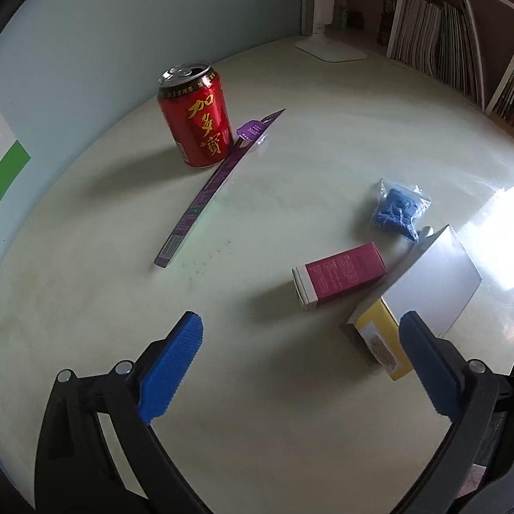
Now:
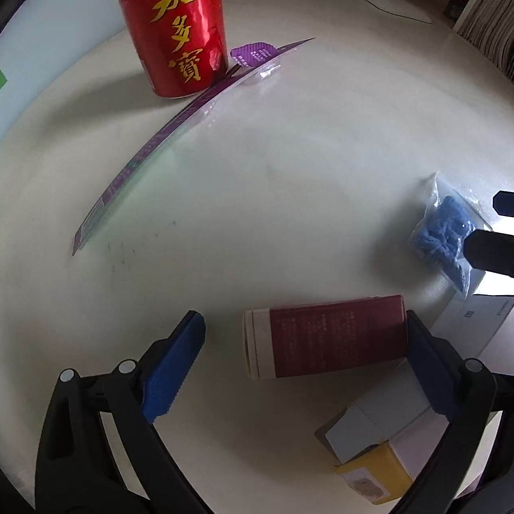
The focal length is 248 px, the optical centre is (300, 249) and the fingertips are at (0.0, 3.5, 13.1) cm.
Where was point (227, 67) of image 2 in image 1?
[233, 140]
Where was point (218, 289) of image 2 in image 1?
[265, 273]
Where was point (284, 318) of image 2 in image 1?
[313, 266]
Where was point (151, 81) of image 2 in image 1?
[186, 157]
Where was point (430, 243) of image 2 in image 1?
[382, 217]
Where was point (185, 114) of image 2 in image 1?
[220, 176]
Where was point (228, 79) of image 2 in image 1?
[239, 150]
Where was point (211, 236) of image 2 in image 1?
[254, 244]
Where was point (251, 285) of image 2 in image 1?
[286, 265]
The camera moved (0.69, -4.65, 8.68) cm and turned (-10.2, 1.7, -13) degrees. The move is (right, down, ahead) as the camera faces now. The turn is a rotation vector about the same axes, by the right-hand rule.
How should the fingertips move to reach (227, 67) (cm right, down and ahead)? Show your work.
Same point in image 1: (233, 140)
Lens distortion: too large to triangulate
Depth ≈ 14.7 cm
Right of the camera ≈ -5.6 cm
Down from the camera ≈ -14.2 cm
Offset = (right, down, depth) - fingertips = (-5.6, -14.2, 14.7) - (0.0, 3.5, 13.1) = (-5.6, -17.7, 1.6) cm
Between the fingers? no
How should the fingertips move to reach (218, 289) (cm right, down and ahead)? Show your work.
Same point in image 1: (265, 273)
Lens distortion: small
Without the rotation = (265, 273) rotated by (10.2, -1.7, 13) degrees = (258, 220)
Disparity in y = 220 - 289 = -69 px
Pixels from centre = 220 - 249 = -29 px
Depth = (focal length · move down - pixels from centre · move ahead) / disparity = (248 · (-4.65) - (-29) · 8.68) / (-69) = (-1153.2 - (-251.72)) / (-69) = -901.48 / (-69) = 13.1 cm
Right of the camera ≈ -4.5 cm
Down from the camera ≈ 2.2 cm
Offset = (right, down, depth) - fingertips = (-4.5, 2.2, 13.1) - (0.0, 3.5, 13.1) = (-4.5, -1.3, 0.0) cm
Between the fingers? maybe
